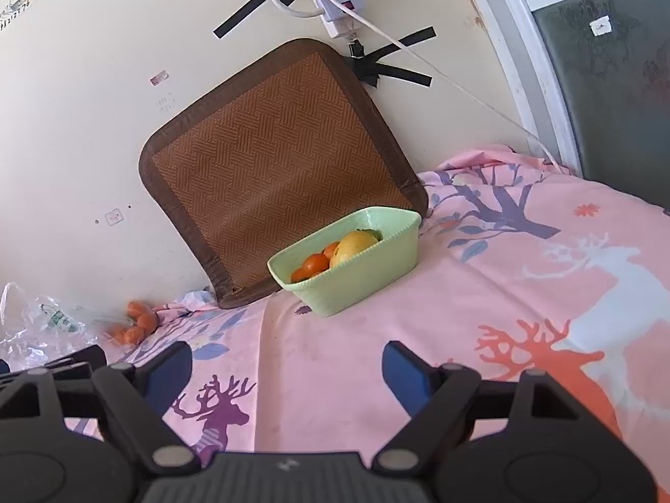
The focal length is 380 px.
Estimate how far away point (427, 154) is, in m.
0.604
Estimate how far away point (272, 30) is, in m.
0.541
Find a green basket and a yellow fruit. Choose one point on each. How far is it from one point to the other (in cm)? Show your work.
Green basket: at (335, 290), depth ≈ 39.5 cm
Yellow fruit: at (357, 241), depth ≈ 40.6 cm
Difference in the image plane ≈ 5.8 cm
Depth difference = 40.6 - 39.5 = 1.1 cm
Total distance = √(difference in the image plane² + depth difference²) = √(5.8² + 1.1²) = 5.9 cm
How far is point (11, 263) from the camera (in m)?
0.688
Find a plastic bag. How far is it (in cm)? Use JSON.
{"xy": [43, 331], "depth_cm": 60.2}
